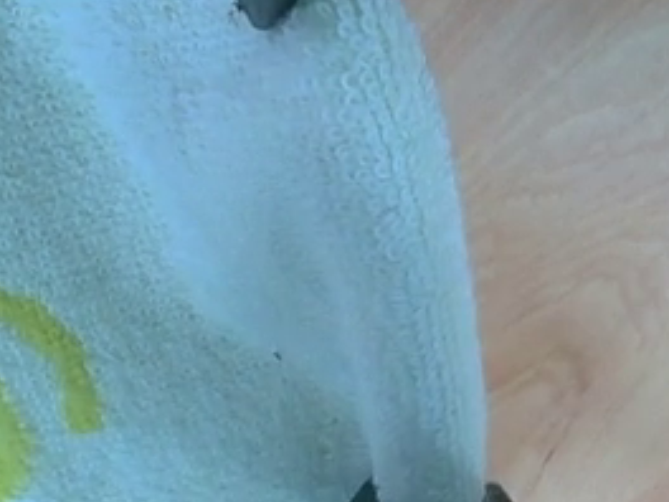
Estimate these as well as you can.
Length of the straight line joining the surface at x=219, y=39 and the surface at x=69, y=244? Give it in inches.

I get 1.3 in.

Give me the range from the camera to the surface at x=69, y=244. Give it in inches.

5.0 in or so.

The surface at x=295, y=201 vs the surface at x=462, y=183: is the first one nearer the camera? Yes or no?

yes

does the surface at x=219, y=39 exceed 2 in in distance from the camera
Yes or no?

yes

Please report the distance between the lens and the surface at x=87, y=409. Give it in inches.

About 5.4 in.

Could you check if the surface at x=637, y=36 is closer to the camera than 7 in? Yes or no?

yes

